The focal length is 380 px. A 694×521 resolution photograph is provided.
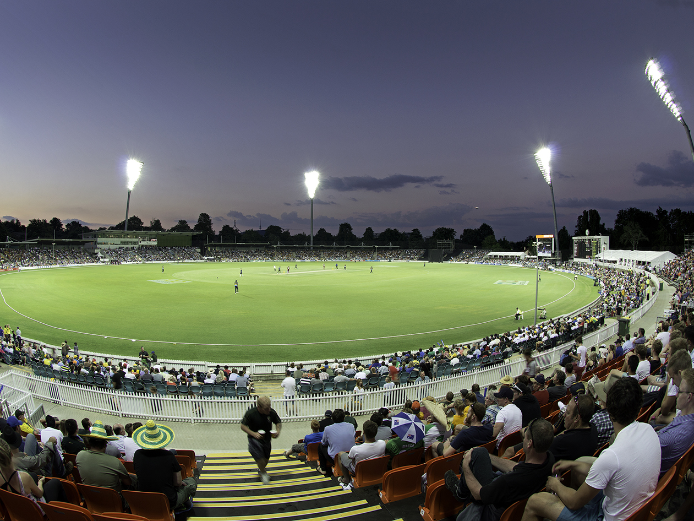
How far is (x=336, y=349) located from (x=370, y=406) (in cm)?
952

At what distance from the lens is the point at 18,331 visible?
20.9 meters

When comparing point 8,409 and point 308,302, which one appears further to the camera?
point 308,302

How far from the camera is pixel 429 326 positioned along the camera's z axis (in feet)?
87.1

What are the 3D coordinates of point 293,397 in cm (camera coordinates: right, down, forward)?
(-159, 406, 1115)

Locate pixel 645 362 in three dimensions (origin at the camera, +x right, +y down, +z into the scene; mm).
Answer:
(5995, 2062, 7912)

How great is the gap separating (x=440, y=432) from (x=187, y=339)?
19.8m

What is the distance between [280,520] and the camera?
487 cm

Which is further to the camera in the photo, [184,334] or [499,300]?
[499,300]

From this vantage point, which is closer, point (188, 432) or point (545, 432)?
point (545, 432)

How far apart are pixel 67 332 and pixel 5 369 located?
28.4 feet

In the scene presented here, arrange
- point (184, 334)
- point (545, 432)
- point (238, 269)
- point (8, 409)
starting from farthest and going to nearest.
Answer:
point (238, 269) → point (184, 334) → point (8, 409) → point (545, 432)

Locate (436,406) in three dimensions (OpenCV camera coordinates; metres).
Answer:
(1.43, 2.35, 6.16)

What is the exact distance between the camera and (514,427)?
551 centimetres

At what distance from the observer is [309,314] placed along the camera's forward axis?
29705mm

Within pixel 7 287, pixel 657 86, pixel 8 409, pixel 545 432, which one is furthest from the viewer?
pixel 7 287

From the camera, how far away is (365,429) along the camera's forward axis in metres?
5.60

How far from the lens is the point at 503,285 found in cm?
5089

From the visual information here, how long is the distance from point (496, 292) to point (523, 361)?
3113cm

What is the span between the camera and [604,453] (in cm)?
296

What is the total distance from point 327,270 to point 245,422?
66.5 meters

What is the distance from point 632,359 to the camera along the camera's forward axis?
8211mm

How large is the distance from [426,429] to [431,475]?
1201mm
